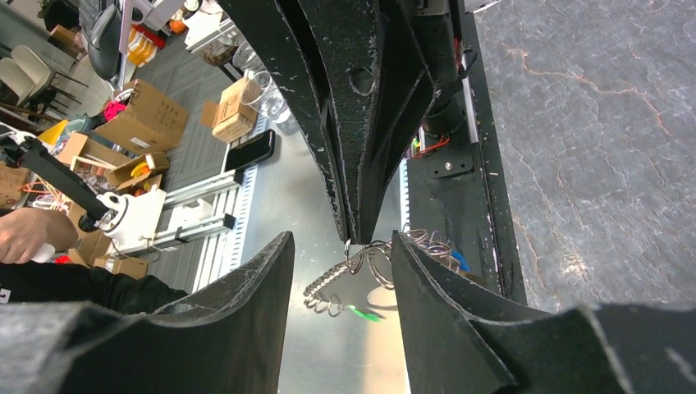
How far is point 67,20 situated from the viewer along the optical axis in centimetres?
466.7

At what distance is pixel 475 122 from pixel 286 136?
0.409 metres

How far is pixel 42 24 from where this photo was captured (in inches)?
180.98

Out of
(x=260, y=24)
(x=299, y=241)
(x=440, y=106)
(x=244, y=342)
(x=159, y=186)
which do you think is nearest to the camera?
(x=244, y=342)

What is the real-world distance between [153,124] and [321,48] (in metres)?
3.028

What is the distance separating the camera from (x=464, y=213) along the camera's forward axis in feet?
1.630

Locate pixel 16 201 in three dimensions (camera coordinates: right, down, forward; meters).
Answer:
(-2.502, 0.028, 2.659)

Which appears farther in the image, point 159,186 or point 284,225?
point 159,186

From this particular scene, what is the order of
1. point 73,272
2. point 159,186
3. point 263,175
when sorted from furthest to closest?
point 159,186 > point 73,272 > point 263,175

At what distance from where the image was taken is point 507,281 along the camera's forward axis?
0.435 metres

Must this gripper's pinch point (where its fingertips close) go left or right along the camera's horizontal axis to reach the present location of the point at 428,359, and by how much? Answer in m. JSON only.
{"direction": "right", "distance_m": 0.021}

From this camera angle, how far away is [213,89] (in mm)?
2899

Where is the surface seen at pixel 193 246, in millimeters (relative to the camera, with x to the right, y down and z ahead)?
(-344, 110, 793)

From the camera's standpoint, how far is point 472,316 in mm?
66

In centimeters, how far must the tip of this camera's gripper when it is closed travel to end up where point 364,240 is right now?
1.3

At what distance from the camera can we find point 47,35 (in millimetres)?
4624

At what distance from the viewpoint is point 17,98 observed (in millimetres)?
4438

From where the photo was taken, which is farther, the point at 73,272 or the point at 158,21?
the point at 73,272

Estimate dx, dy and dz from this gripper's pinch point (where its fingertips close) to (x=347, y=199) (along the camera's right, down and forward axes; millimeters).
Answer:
(2, -17, -4)

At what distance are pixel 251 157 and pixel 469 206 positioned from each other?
50.4 cm

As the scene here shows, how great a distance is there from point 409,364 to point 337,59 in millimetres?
94

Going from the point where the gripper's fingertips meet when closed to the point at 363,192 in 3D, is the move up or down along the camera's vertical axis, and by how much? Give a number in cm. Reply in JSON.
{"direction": "up", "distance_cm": 2.0}

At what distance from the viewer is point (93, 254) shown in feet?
7.499

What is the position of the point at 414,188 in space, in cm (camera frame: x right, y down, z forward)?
(10.6, -1.5, 55.6)

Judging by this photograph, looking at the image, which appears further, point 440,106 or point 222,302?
point 440,106

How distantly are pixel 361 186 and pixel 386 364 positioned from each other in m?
0.397

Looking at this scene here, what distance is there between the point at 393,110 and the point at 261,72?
755 mm
